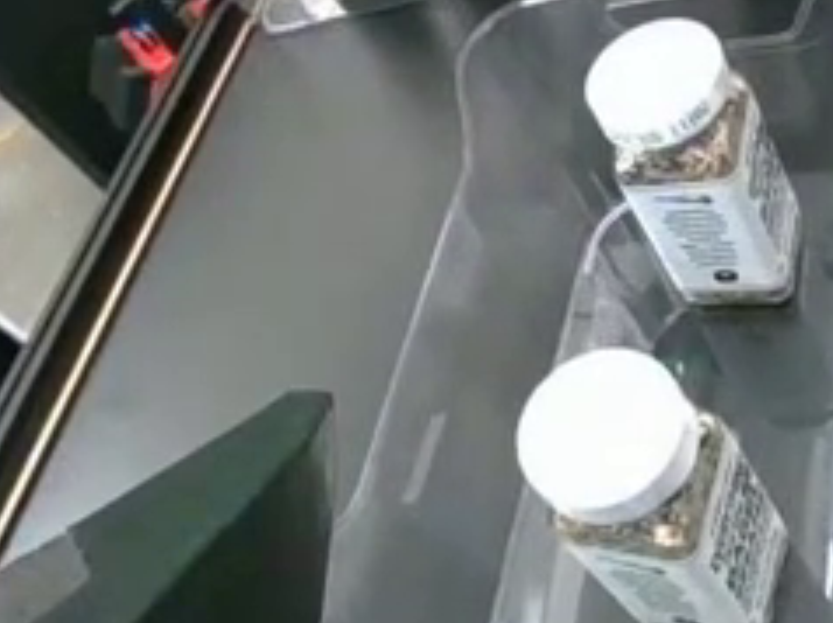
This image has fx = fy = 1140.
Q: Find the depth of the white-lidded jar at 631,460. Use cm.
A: The z-distance from the camera to the white-lidded jar at 631,460 is 28.0 cm.
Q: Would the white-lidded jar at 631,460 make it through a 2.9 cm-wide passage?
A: no
